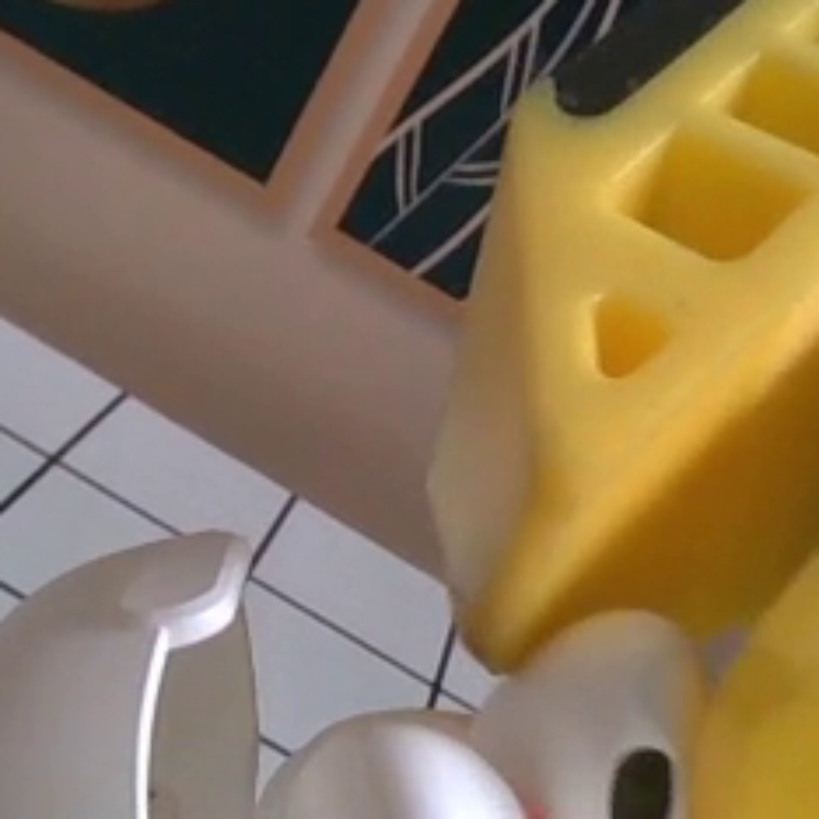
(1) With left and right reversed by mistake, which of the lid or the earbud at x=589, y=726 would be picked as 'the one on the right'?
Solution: the lid
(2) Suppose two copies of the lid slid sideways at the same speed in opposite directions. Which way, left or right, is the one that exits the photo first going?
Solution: left
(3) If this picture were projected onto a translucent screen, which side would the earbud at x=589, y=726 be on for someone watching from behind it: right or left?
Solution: left
